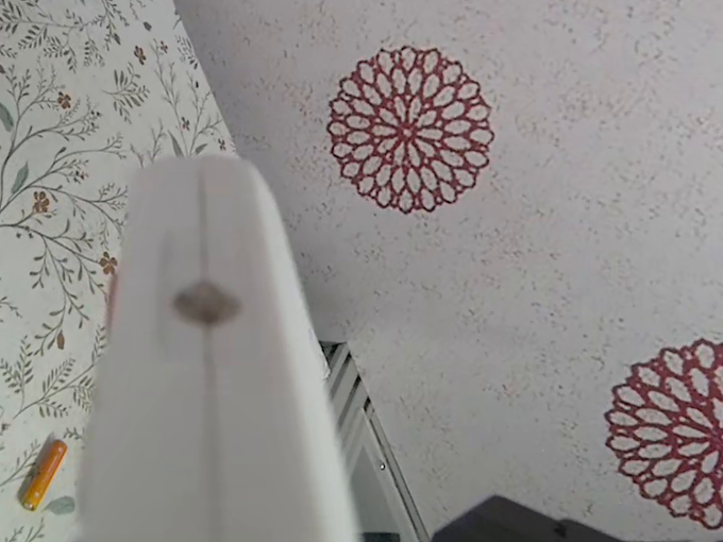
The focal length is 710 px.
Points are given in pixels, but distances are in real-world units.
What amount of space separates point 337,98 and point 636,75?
11.12 inches

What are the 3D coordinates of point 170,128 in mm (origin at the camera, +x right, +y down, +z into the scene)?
(-185, -128, 652)

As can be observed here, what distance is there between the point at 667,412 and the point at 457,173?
1.021 ft

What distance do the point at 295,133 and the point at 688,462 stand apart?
0.52 m

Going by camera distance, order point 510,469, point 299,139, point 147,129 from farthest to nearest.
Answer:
point 510,469
point 299,139
point 147,129

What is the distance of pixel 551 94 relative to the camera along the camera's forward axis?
28.70 inches

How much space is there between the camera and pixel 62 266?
1.598 feet

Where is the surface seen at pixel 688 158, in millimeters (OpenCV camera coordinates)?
(288, -102, 727)

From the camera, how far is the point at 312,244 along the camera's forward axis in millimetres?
860

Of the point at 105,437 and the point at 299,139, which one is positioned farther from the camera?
the point at 299,139

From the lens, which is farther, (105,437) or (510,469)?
(510,469)

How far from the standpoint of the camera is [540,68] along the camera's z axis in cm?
72.0

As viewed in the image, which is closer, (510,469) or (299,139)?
(299,139)

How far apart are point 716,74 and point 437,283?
322 mm

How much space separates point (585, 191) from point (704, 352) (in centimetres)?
18.7

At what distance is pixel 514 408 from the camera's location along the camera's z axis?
882 millimetres

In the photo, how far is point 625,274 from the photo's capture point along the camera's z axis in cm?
78.7

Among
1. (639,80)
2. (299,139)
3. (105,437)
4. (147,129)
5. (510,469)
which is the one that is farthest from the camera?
(510,469)

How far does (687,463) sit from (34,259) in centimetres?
69.9

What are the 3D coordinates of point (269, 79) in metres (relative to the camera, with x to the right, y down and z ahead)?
(-0.108, -0.204, 0.786)

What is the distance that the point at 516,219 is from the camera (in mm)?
789

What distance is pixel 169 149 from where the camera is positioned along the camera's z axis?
641 mm

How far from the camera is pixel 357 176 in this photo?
2.660 feet
